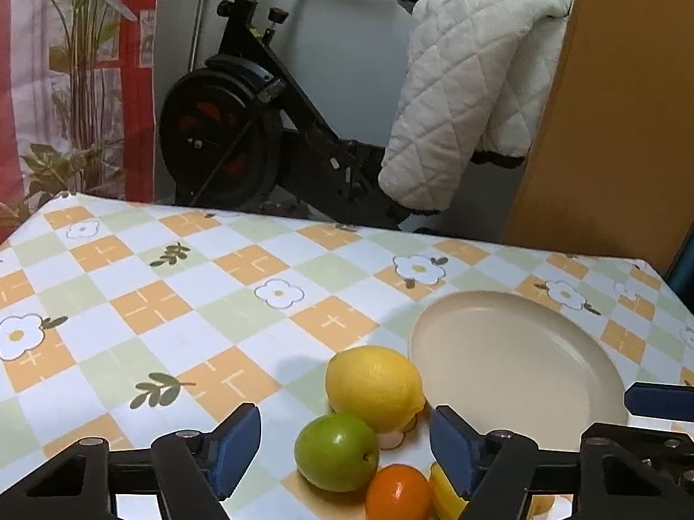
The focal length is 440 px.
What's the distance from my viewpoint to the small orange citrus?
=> 0.215 metres
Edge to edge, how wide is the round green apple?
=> 0.047 metres
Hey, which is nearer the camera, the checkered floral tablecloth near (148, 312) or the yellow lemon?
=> the yellow lemon
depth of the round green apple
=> 0.227 metres
